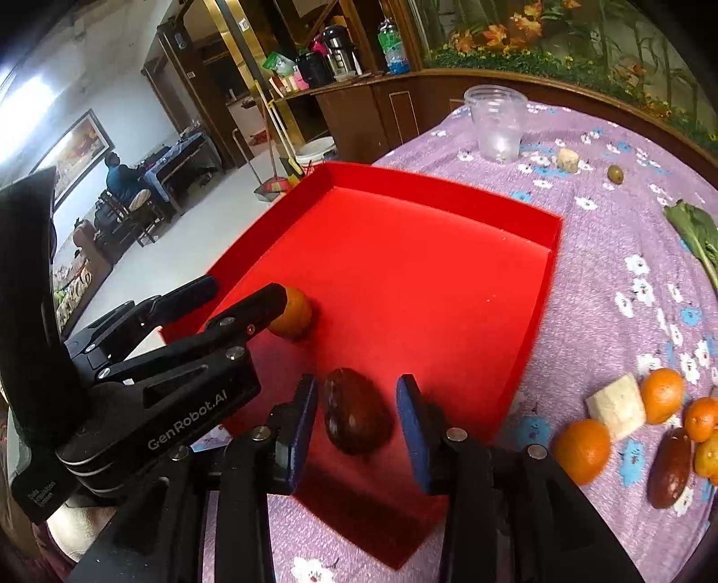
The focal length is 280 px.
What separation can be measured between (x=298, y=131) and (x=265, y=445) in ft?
6.99

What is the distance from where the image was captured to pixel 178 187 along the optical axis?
2.90 meters

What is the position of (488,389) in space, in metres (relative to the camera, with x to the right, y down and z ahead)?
(0.075, 0.045, 0.138)

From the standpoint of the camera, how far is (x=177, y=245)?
2283 millimetres

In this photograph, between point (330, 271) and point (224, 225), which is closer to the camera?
point (330, 271)

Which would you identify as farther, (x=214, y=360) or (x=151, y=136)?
(x=151, y=136)

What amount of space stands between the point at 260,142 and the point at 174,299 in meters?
4.19

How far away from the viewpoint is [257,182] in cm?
242.0

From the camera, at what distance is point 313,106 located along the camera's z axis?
1608 mm

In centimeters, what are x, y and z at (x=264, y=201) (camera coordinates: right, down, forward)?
(-76.5, -90.9, 210.2)

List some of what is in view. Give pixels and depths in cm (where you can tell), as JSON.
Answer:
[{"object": "brown date", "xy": [357, 417], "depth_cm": 13.0}, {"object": "floral-clothed desk", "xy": [628, 314]}]

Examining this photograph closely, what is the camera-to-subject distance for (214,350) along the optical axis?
102 millimetres

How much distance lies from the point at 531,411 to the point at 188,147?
3855mm

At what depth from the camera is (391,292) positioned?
0.625 feet

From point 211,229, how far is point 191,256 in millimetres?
321

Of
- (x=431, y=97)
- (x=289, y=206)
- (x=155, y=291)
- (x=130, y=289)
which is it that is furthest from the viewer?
(x=130, y=289)

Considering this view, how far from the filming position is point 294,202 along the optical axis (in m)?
0.25

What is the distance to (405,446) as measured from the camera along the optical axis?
0.438ft
